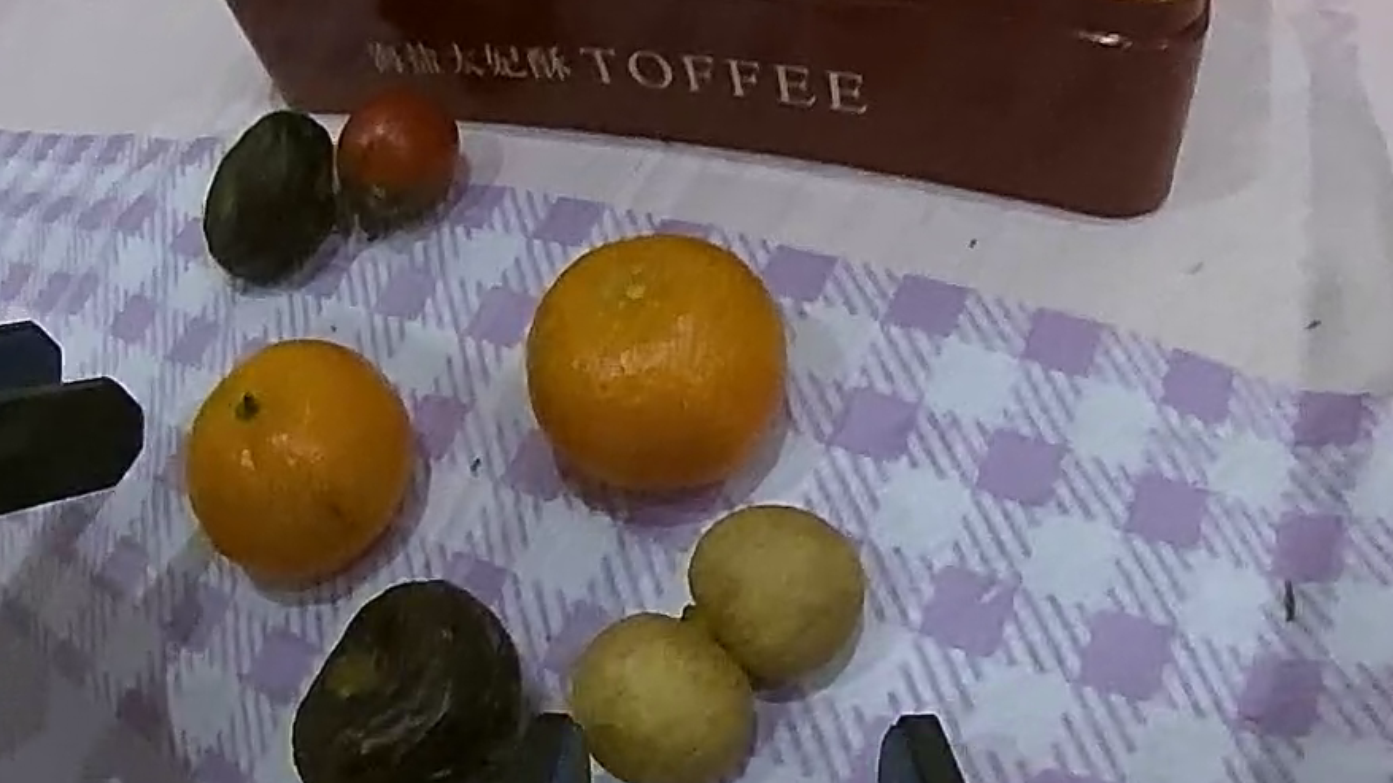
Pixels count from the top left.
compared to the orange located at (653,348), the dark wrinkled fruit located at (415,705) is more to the left in this shot.
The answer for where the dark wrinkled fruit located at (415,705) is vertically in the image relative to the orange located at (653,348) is down.
